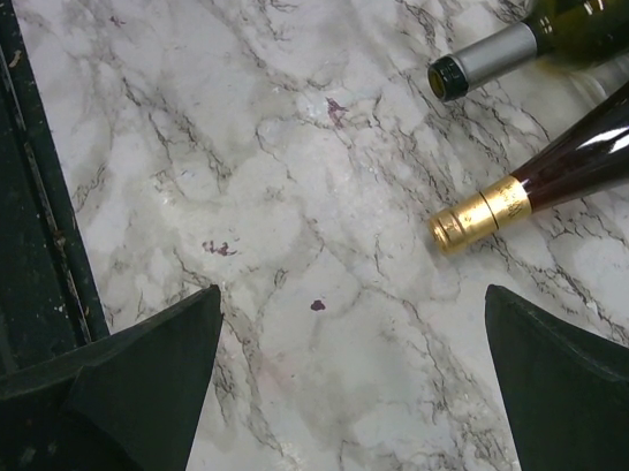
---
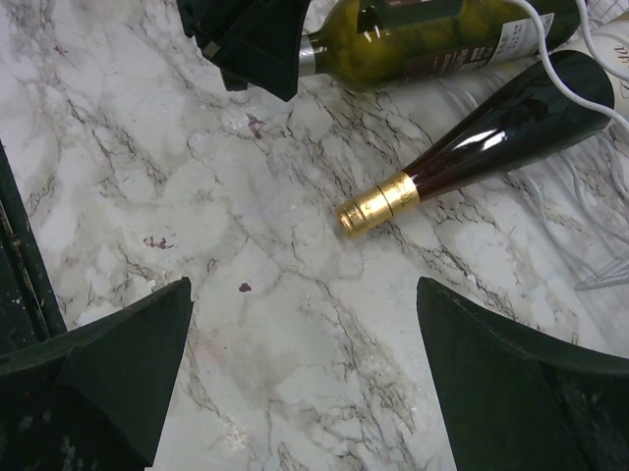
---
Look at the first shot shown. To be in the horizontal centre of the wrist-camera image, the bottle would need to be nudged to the left.
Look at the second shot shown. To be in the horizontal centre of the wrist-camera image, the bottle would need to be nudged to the left.
